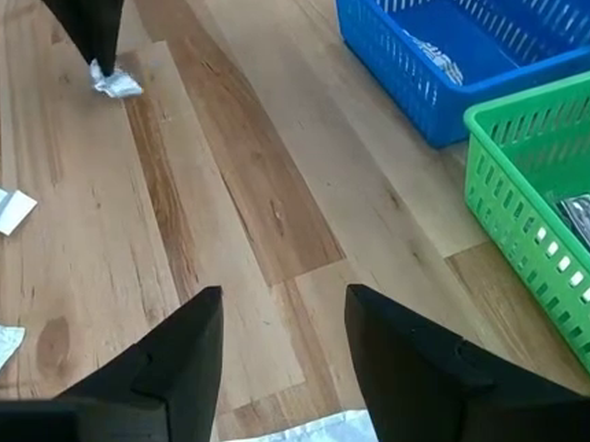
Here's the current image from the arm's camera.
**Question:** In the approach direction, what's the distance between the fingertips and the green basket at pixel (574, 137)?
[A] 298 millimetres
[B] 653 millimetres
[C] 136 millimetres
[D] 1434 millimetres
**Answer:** C

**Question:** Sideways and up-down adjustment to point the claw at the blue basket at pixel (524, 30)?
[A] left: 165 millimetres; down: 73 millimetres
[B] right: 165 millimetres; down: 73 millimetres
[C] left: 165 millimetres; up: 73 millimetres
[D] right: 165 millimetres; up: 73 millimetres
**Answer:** D

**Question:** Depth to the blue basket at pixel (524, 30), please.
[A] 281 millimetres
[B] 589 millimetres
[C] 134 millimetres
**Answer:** A

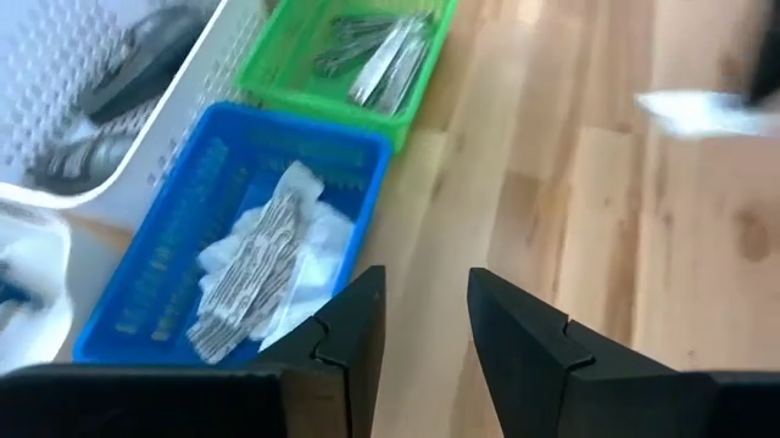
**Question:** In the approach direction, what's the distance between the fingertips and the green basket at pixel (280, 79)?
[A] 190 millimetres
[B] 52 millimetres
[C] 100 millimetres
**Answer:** A

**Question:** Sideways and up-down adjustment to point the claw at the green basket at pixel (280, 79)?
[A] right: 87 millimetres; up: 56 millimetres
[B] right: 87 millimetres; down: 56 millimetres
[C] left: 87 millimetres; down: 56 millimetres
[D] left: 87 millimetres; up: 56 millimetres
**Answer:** D

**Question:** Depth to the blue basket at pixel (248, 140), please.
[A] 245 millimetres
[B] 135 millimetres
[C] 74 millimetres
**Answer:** A

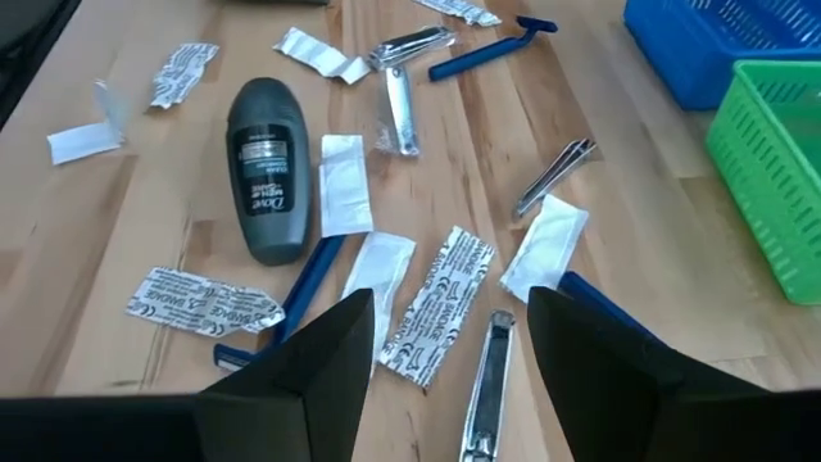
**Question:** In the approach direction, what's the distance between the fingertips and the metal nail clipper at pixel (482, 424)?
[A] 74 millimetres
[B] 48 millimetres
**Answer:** B

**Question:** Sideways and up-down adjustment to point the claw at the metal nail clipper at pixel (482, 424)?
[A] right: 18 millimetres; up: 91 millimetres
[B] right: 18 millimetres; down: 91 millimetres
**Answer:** B

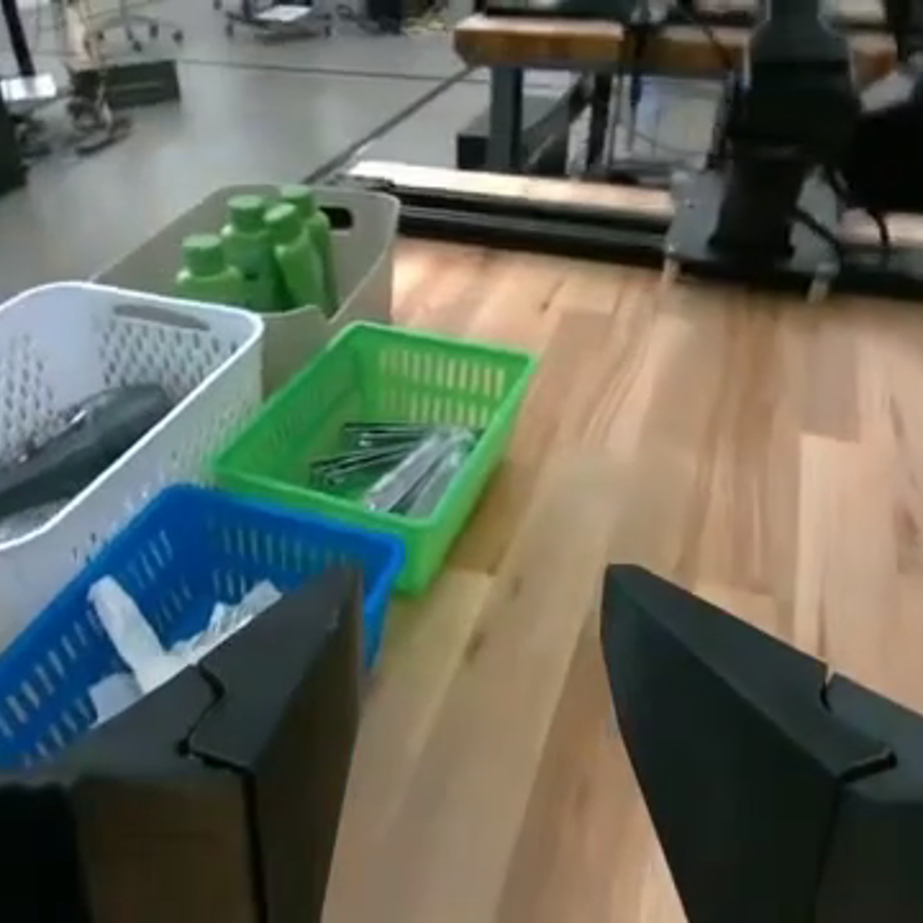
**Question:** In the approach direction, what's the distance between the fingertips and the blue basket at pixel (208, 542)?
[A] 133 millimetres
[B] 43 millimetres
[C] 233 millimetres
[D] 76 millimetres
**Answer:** C

